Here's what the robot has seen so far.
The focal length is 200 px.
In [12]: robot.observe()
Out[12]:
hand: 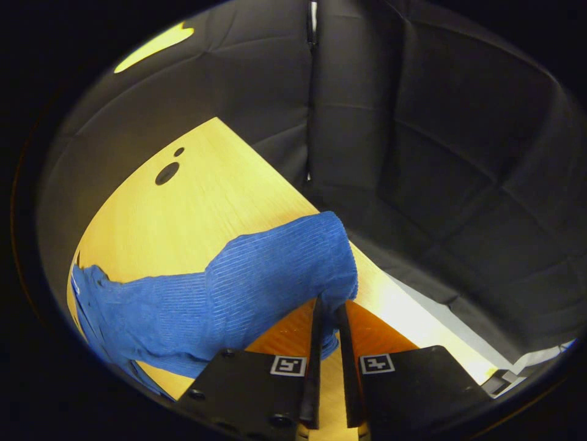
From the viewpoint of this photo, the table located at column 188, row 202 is 10.0 inches away.
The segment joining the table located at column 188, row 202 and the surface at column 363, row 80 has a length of 18.8 inches.
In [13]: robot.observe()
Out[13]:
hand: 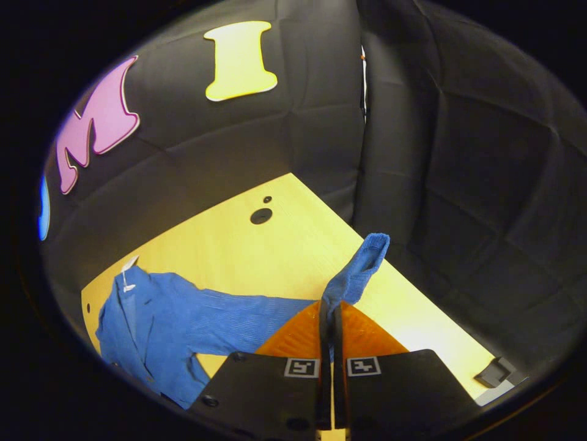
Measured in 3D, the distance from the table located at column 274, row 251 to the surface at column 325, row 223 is 4.9 inches.
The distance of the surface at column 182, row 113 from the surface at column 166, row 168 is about 6.2 inches.
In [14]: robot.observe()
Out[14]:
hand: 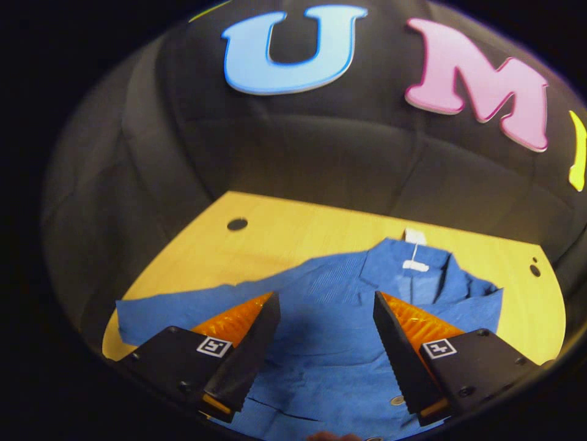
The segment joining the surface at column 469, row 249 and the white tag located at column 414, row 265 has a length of 8.5 inches.
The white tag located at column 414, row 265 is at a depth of 13.4 inches.
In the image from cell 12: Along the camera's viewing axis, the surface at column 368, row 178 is 25.3 inches out.
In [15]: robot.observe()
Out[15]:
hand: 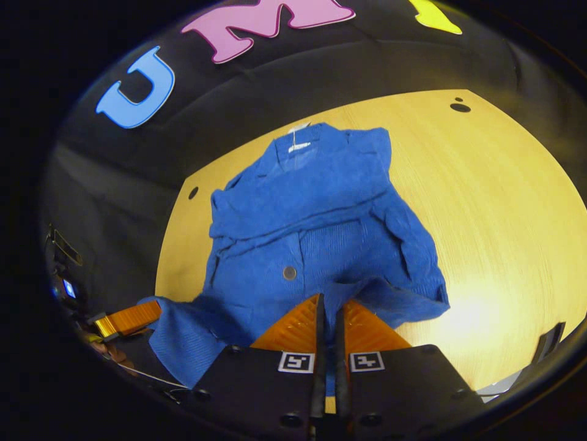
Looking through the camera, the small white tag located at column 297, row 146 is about 17.7 inches away.
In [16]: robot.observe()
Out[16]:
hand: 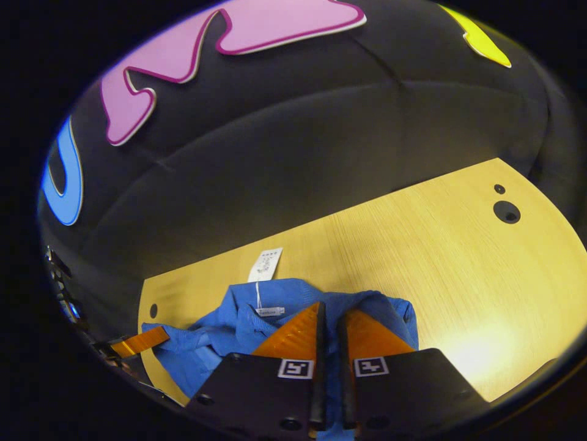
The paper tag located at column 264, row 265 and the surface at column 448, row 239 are 12.2 inches apart.
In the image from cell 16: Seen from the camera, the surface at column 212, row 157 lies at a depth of 9.6 inches.
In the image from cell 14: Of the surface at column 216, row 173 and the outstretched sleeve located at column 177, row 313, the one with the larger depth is the surface at column 216, row 173.
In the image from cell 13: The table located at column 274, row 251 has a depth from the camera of 14.8 inches.
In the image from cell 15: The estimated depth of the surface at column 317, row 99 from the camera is 18.5 inches.
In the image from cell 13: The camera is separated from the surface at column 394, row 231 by 30.5 inches.
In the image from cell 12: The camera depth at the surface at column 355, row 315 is 4.0 inches.
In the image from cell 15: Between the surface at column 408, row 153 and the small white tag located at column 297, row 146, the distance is 10.1 inches.
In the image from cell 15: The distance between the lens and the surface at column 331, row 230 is 11.2 inches.
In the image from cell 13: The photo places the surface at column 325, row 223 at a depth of 16.0 inches.
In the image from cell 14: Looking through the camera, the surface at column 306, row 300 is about 12.0 inches away.
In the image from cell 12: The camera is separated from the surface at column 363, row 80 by 13.4 inches.
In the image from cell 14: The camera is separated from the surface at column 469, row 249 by 14.3 inches.
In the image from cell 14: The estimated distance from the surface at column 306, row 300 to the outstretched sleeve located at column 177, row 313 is 9.4 inches.
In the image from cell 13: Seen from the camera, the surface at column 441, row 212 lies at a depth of 19.5 inches.
